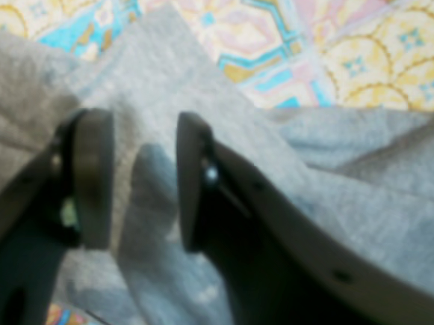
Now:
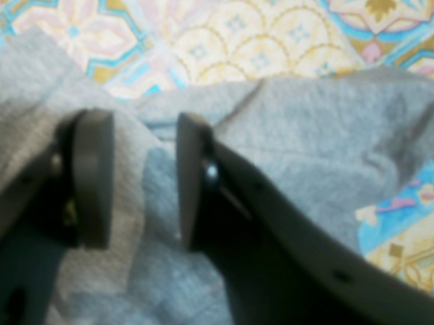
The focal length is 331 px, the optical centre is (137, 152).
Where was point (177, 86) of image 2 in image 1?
[320, 103]
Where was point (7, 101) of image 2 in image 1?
[129, 89]
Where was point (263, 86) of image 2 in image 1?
out of view
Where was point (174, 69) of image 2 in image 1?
[320, 81]
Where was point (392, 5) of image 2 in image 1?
out of view
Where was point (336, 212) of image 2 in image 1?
out of view
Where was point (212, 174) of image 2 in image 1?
on the gripper
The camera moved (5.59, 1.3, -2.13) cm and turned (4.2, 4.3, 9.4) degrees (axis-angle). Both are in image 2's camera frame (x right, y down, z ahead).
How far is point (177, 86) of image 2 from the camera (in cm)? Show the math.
Match in image 1: (320, 103)
Lens distortion: small
With the camera's turn undone = (320, 103) rotated by (-4.2, -4.3, -9.4) degrees = (279, 103)
Shift in x = 279 - 177 = 102 px
Pixels from centre = 279 - 137 = 142 px
Depth = (focal length · move right - pixels from centre · move ahead) / shift = (331 · 5.59 - 142 · (-2.13)) / 102 = (1850.29 - (-302.46)) / 102 = 2152.75 / 102 = 21.1 cm
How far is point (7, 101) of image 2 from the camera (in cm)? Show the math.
Match in image 1: (129, 89)
Lens distortion: small
With the camera's turn undone = (129, 89) rotated by (-4.2, -4.3, -9.4) degrees = (96, 118)
Shift in x = 96 - 7 = 89 px
Pixels from centre = 96 - 137 = -41 px
Depth = (focal length · move right - pixels from centre · move ahead) / shift = (331 · 5.59 - (-41) · (-2.13)) / 89 = (1850.29 - 87.33) / 89 = 1762.96 / 89 = 19.8 cm
